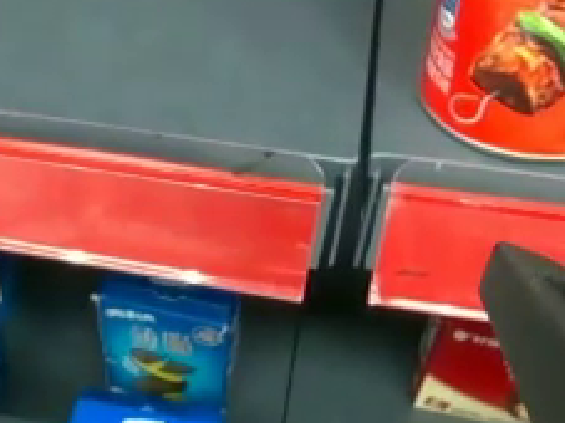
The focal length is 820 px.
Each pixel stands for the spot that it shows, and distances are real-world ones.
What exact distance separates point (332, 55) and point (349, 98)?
2.4cm

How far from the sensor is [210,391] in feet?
1.983

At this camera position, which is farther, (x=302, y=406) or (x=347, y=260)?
(x=302, y=406)

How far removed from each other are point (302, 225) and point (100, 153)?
2.79 inches

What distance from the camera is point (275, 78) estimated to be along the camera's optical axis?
29.6 centimetres

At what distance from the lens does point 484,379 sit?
0.653 m

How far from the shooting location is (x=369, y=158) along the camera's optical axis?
0.276m

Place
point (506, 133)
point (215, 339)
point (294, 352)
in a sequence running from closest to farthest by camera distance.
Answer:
point (506, 133) < point (215, 339) < point (294, 352)

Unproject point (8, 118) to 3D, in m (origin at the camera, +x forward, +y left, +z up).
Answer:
(0.274, 0.094, 0.033)

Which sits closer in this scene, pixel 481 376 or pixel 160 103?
pixel 160 103

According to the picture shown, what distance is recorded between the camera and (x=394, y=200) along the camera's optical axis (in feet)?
0.877

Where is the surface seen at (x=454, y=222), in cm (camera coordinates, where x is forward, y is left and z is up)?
(26.8, -5.2, -0.4)

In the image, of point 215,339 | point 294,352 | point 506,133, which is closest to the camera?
point 506,133

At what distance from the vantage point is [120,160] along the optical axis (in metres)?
0.267

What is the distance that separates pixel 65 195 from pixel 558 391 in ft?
0.655

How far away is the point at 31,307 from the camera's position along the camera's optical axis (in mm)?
701

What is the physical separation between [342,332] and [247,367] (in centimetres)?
9.0

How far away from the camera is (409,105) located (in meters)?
0.288

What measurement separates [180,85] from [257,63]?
30 millimetres

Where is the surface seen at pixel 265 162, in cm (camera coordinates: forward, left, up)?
(27.1, 0.6, 1.6)

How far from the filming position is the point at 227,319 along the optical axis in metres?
0.559

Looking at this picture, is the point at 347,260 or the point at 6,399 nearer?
the point at 347,260
